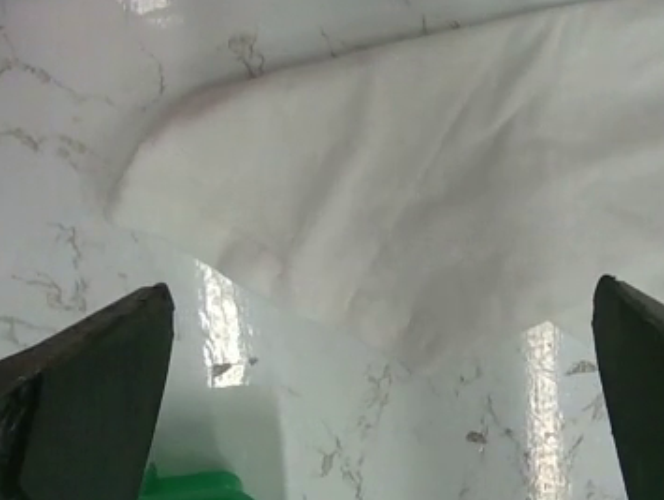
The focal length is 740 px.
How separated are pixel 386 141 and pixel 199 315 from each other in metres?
0.115

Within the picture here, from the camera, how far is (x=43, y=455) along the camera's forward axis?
3.81 inches

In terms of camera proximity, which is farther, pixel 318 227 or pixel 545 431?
pixel 545 431

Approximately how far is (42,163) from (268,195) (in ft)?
0.319

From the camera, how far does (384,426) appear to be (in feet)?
1.154

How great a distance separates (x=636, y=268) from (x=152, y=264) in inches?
8.98

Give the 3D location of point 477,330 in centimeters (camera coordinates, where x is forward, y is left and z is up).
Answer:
(34.7, -7.0, -3.8)

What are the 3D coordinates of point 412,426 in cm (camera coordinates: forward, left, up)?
(35.2, -3.9, -8.4)

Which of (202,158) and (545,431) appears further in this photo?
(545,431)

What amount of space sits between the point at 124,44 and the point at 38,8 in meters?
0.038

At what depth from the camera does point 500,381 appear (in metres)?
0.352

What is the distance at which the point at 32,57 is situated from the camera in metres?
0.315

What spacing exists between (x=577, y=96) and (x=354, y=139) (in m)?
0.107

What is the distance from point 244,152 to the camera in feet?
1.072

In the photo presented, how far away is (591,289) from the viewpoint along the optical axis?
34.8 cm

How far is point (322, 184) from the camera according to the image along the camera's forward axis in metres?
0.331

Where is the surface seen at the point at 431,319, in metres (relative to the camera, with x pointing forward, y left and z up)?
(0.345, -0.047, -0.032)

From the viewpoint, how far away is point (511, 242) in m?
0.341

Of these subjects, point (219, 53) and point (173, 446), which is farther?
point (173, 446)

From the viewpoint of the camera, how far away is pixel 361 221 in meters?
0.335

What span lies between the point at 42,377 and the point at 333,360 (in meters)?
0.253
